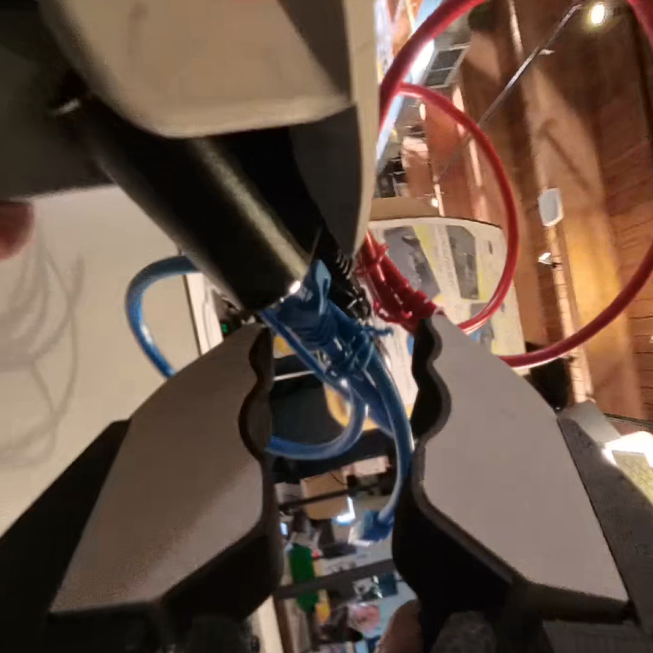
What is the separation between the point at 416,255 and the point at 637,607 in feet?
2.413

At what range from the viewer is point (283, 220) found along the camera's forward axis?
104 mm

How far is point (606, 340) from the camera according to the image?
3582mm

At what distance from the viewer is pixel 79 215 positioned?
0.313m

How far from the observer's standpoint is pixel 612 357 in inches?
140.87

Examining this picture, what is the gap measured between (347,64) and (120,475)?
79mm

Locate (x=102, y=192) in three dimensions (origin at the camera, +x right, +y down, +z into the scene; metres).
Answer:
(-0.157, -0.093, 0.363)

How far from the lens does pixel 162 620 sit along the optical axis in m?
0.061

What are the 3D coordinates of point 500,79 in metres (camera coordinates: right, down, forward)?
(1.718, -2.397, 4.934)

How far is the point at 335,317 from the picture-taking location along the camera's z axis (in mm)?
130

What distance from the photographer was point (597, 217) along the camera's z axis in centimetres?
364.0

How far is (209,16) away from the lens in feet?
0.231

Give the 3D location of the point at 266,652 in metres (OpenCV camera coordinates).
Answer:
(-0.076, 0.421, 0.612)

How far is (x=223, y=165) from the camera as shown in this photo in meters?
0.092
